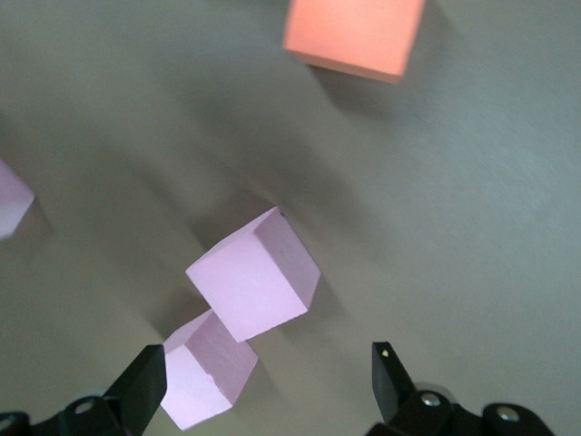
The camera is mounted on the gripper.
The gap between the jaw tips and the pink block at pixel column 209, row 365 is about 12.4 cm.
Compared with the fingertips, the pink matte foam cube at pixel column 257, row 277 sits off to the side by 1.1 cm to the left.
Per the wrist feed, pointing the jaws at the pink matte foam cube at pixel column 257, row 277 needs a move up.
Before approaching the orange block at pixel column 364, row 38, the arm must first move 4.7 cm to the right and 14.7 cm up.
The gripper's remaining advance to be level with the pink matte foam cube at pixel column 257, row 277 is 6.3 cm.
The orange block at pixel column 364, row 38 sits 17.3 cm from the camera.
